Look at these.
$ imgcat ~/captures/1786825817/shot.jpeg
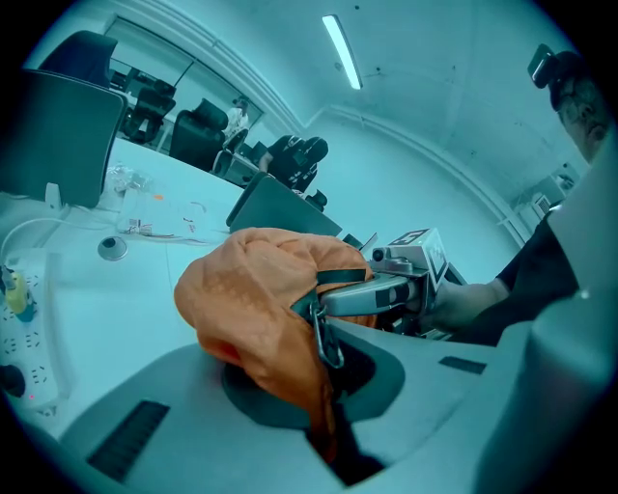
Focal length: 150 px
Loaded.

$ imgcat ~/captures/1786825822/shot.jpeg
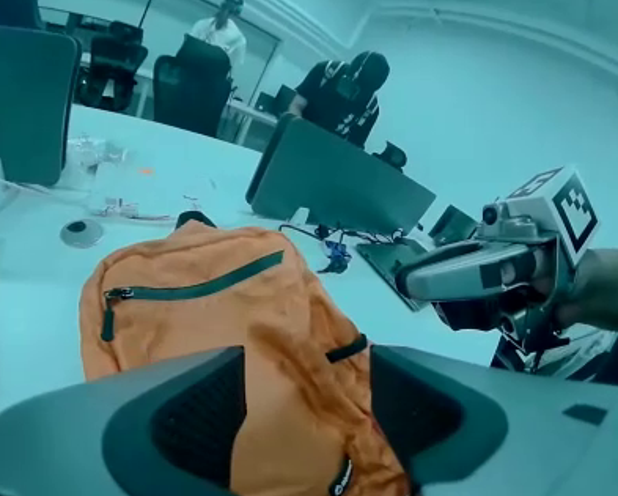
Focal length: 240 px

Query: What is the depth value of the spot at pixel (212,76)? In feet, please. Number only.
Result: 3.6
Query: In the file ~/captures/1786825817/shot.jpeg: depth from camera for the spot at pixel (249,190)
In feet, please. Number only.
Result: 1.4
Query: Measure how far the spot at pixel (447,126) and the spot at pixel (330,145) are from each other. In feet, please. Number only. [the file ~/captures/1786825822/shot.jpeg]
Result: 6.9
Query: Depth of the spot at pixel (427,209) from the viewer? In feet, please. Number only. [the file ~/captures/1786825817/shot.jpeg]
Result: 5.9
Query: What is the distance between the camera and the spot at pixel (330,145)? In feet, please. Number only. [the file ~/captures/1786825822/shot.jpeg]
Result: 1.7
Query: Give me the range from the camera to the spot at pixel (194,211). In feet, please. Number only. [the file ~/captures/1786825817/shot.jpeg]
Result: 1.4
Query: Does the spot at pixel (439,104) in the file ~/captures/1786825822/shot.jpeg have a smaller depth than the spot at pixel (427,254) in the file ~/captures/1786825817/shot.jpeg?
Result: No
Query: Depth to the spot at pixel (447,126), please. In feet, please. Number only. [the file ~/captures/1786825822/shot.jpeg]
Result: 6.3
